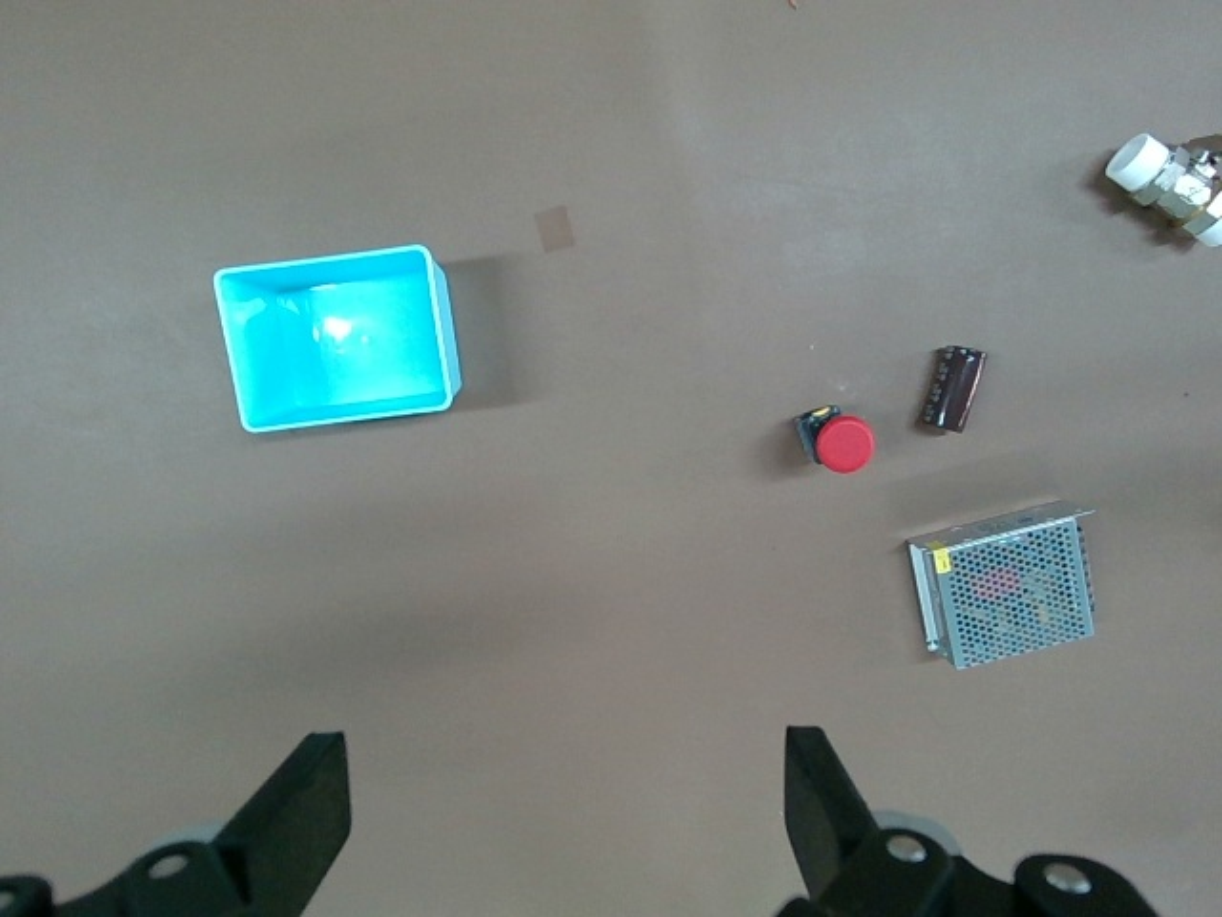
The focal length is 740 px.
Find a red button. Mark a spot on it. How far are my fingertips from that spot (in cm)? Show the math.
Where the fingertips would meet: at (570, 746), depth ≈ 16.4 cm
Red button: at (846, 438), depth ≈ 50.0 cm
Forward = object depth − fingertip depth = 50.0 − 16.4 = 33.6 cm
Right of the fingertips ≈ 16.6 cm
Down from the fingertips ≈ -8.1 cm
Total distance = √(forward² + right² + down²) = √(33.6² + 16.6² + (-8.1)²) = 38.3 cm
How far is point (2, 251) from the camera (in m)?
0.549
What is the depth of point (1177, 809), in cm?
62.7
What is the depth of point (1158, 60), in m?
0.529
